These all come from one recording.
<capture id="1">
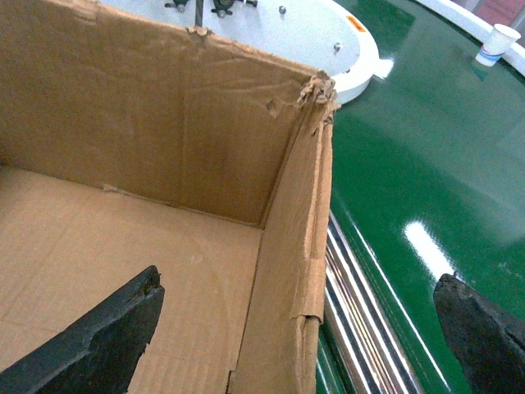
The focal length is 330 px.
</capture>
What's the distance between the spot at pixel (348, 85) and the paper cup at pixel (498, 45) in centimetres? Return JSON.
{"result_cm": 60.6}
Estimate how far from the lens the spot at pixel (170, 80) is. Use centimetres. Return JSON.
{"result_cm": 25.0}
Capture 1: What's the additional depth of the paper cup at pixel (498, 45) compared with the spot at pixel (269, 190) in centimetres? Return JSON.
{"result_cm": 57.4}
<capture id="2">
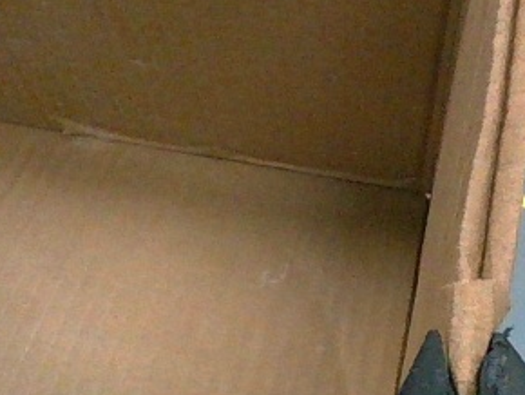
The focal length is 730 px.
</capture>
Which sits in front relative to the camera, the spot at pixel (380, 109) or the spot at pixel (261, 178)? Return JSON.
{"result": "spot at pixel (380, 109)"}
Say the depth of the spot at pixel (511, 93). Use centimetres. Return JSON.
{"result_cm": 11.9}
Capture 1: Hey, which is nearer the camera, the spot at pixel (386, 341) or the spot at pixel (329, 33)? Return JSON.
{"result": "spot at pixel (386, 341)"}
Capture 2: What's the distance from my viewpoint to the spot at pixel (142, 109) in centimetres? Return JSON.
{"result_cm": 34.2}
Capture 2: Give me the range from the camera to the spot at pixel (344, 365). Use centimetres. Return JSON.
{"result_cm": 28.8}
